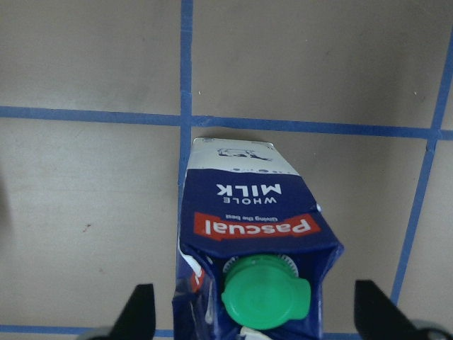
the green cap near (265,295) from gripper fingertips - 3.0 cm.
